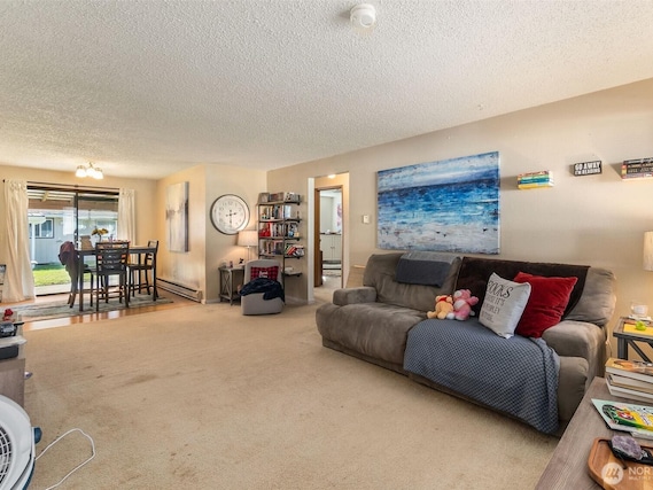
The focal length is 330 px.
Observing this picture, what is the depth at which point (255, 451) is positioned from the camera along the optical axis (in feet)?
5.90

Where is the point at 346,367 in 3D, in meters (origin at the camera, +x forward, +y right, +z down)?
(2.89, 0.17, 1.06)

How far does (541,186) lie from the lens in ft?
9.19

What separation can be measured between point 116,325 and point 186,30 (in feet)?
12.4

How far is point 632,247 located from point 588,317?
68 cm

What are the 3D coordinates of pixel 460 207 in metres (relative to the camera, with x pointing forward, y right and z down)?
(3.36, 1.38, -0.39)

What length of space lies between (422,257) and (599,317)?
5.04ft

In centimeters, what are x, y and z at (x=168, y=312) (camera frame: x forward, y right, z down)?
(498, -230, 99)

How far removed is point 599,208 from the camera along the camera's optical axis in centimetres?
256

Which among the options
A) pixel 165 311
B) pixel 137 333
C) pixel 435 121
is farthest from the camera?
pixel 165 311

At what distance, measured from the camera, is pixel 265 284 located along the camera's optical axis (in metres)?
4.84

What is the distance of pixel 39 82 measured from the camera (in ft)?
8.39

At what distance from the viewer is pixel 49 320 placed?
455cm

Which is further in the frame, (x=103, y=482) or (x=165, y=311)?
(x=165, y=311)

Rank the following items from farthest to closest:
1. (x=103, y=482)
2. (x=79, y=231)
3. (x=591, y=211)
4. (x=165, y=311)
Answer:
(x=79, y=231), (x=165, y=311), (x=591, y=211), (x=103, y=482)

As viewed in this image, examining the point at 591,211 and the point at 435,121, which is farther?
the point at 435,121

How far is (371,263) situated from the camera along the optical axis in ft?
12.6

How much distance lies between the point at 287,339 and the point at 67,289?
5.57 metres

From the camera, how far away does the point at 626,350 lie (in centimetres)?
197

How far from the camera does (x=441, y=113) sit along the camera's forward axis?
3070 mm

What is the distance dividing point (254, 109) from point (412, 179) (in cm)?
186

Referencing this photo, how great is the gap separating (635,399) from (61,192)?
8.30m

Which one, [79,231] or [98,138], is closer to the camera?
[98,138]
